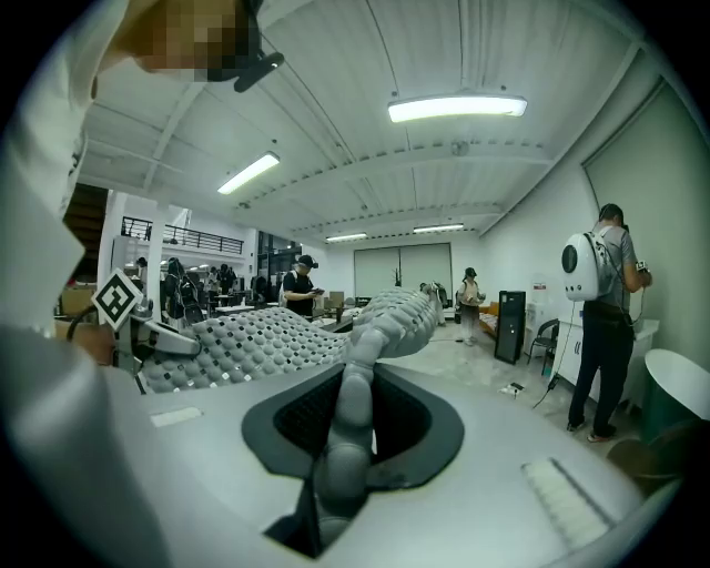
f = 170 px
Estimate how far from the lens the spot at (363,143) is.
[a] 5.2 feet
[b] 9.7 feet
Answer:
[a]
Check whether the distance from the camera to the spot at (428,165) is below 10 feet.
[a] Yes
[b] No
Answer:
[a]
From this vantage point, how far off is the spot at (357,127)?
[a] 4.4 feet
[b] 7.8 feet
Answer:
[a]
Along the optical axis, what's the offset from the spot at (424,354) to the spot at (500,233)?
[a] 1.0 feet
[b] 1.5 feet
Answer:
[b]
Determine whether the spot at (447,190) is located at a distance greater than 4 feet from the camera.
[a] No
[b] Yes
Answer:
[b]
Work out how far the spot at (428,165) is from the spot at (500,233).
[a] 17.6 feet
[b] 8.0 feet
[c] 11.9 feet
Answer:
[b]
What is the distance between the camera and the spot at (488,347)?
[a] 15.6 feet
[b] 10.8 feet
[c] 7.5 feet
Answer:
[c]
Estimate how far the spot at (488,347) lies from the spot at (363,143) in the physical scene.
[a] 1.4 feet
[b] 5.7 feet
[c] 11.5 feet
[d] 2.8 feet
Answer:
[c]
